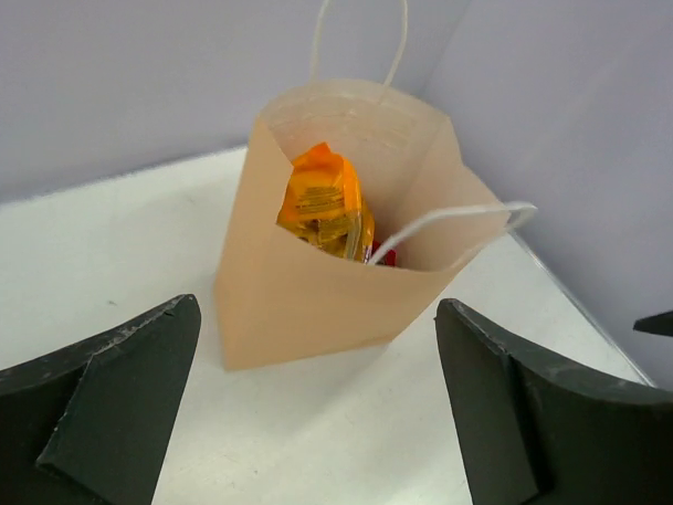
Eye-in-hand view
Give the depth of the surface at (x=56, y=199) relative to the camera. Answer in millimeters.
Answer: 527 millimetres
Estimate, in the real 3D scene, the distance from the bag @ (x=306, y=305) to the pouch @ (x=326, y=201). Answer in millimeters.
Answer: 91 millimetres
Report the depth value at the bag @ (x=306, y=305). Answer in millimeters.
Answer: 373 millimetres
what is distance of the pouch @ (x=326, y=201) to the camera
Answer in millimeters.
Answer: 375 millimetres
Can you tell if the surface at (x=311, y=367) is closer to the camera than the surface at (x=167, y=371)? (Y/N)
Answer: N
distance camera the surface at (x=546, y=272)
Answer in millimeters.
Answer: 707 millimetres
